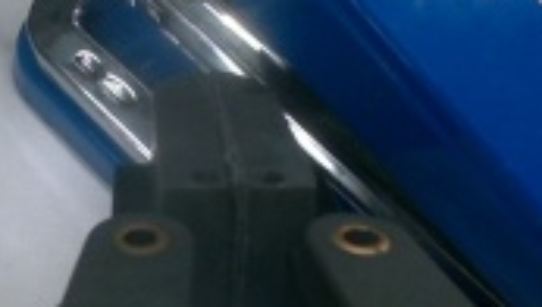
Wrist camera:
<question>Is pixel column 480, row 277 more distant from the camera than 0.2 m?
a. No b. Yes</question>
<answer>a</answer>
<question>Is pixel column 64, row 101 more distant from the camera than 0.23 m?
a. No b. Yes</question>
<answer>a</answer>
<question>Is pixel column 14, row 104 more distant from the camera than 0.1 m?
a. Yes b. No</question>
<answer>a</answer>
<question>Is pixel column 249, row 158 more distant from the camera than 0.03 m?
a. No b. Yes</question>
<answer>b</answer>
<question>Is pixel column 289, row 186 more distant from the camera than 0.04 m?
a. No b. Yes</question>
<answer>b</answer>
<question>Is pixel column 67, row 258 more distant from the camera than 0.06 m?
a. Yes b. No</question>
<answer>a</answer>
